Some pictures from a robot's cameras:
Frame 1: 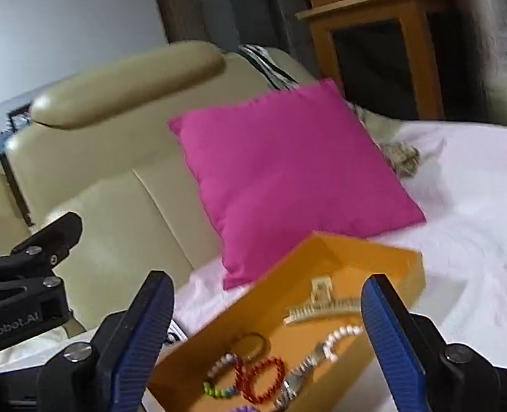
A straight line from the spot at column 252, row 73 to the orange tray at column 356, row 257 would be 668 millimeters long.
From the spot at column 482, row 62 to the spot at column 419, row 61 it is 247 millimeters.
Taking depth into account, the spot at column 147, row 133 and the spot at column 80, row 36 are 3477 millimeters apart.
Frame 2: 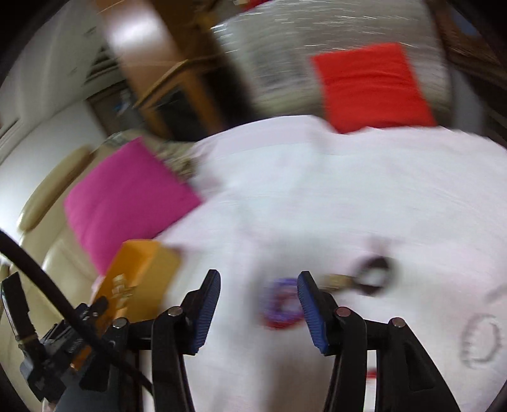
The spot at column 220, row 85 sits 737 millimeters from the camera.
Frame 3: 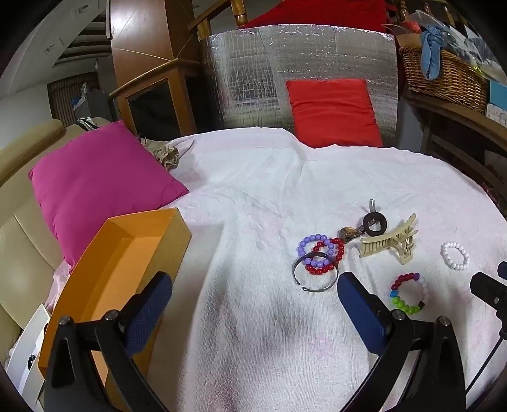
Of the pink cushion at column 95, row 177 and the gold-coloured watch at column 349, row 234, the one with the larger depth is the pink cushion.
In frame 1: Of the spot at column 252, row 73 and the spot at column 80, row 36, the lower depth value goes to the spot at column 252, row 73.
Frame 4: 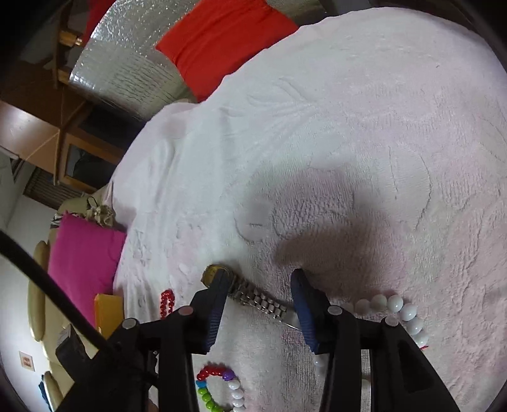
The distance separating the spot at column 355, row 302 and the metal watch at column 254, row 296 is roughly 70 millimeters.
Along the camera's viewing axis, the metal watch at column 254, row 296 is 133 millimeters out.
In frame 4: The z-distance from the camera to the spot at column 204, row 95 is 480 millimeters.
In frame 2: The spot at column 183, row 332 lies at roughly 70 millimeters from the camera.
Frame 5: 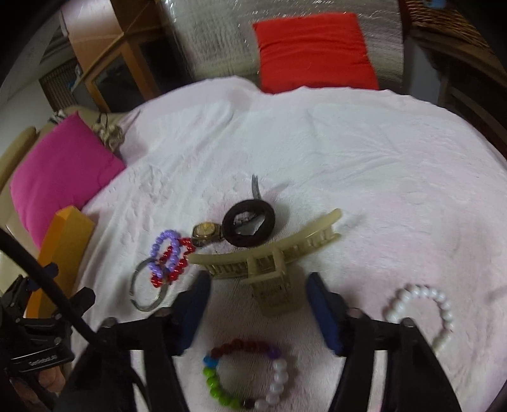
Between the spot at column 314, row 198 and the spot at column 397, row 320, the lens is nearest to the spot at column 397, row 320.
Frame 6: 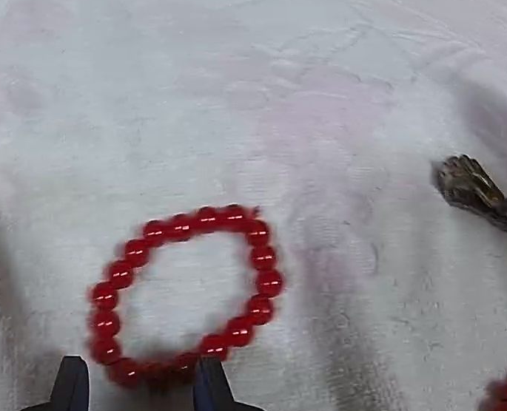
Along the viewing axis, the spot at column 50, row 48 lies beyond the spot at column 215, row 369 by 82 millimeters.
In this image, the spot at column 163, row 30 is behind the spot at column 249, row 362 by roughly 90 millimeters.
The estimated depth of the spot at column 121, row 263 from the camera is 133 millimeters.
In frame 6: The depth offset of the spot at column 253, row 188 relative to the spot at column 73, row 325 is 42 millimeters.
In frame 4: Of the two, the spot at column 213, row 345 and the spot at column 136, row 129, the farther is the spot at column 136, row 129.
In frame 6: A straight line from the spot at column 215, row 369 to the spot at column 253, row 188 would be 71 millimeters long.
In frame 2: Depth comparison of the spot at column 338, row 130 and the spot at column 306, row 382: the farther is the spot at column 338, row 130.
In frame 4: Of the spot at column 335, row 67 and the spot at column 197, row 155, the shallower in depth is the spot at column 335, row 67.
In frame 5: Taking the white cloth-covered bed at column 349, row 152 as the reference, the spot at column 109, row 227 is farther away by 39 millimeters.
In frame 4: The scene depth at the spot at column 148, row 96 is 646 millimeters.
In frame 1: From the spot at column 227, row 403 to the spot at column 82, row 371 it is 393 millimeters.
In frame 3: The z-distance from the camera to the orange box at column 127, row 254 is 317 millimeters.
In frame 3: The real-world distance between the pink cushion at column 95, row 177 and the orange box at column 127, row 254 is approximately 200 millimeters.
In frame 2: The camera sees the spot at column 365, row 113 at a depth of 473 millimeters.
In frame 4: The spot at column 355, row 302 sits 93 millimeters from the camera.
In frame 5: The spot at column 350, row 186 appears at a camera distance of 176 millimeters.
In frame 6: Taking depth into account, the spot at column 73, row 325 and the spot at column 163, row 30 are 156 millimeters apart.
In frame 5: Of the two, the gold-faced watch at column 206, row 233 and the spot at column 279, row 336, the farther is the gold-faced watch at column 206, row 233.
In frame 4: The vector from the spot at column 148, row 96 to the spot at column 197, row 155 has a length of 722 millimeters.
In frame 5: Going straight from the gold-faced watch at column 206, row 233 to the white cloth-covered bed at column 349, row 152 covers 190 millimeters.
